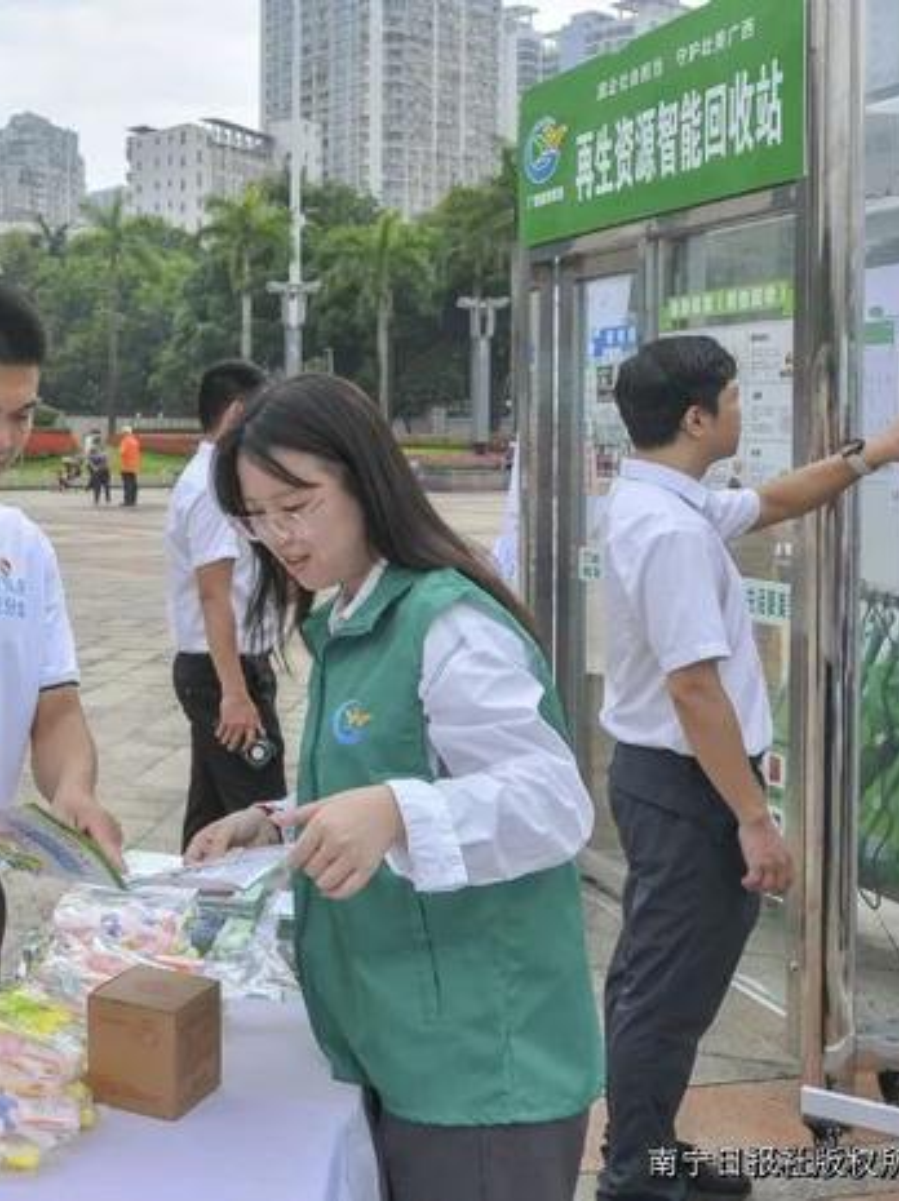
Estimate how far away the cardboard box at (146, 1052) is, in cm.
188.2
